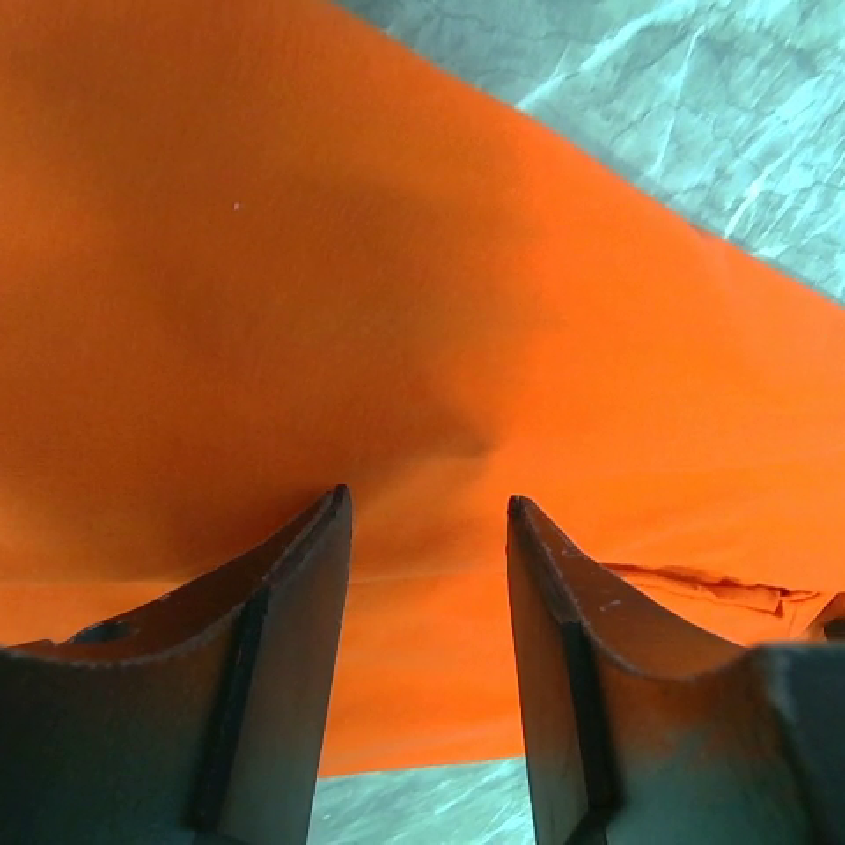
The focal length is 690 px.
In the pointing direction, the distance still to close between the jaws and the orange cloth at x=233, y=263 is 1.5cm.
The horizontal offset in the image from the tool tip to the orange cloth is 3.3cm left.
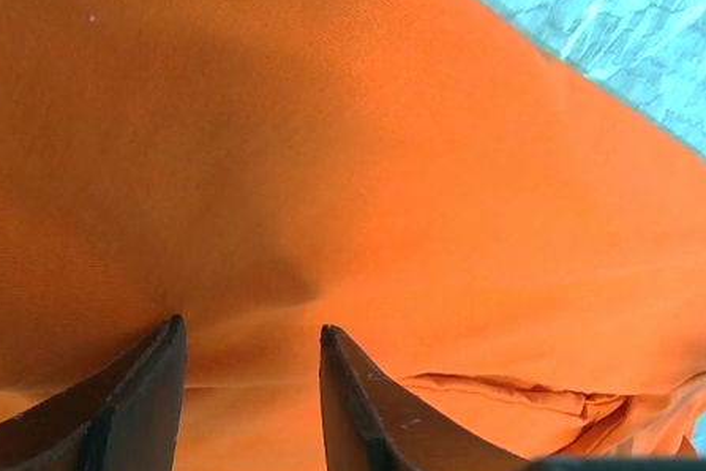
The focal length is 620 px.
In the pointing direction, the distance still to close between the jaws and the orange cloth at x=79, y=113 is 1.2cm.
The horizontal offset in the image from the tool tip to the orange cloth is 3.1cm left.
